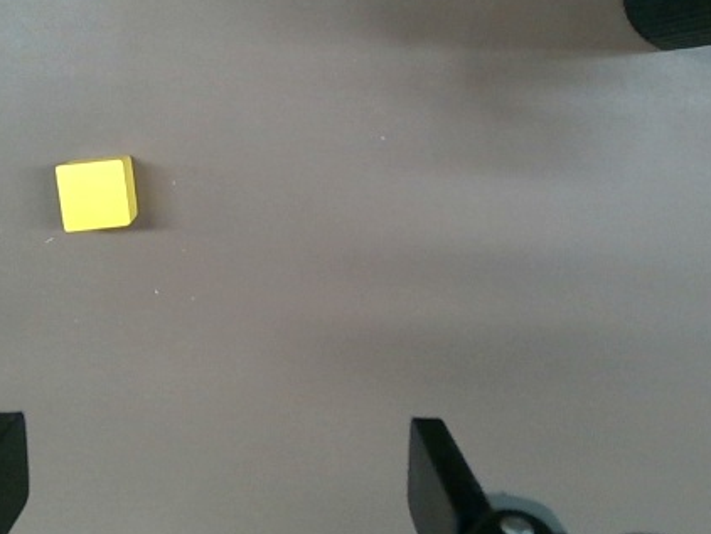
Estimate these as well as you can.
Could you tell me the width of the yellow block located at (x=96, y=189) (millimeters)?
Looks like 53 millimeters.
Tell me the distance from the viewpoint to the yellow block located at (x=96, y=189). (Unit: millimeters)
Looks like 475 millimeters.
